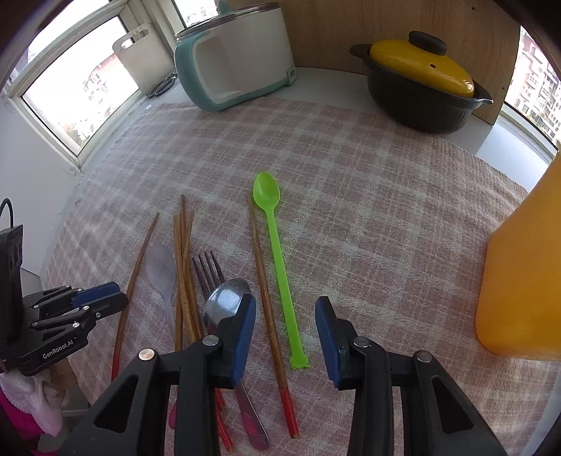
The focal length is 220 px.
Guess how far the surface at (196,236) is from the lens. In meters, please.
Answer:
Roughly 0.201 meters.
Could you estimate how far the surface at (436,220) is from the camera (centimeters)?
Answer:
The surface at (436,220) sits about 16.3 centimeters away.
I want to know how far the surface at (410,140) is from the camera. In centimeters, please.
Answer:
Around 19.9 centimeters.
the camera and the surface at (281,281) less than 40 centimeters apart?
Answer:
yes
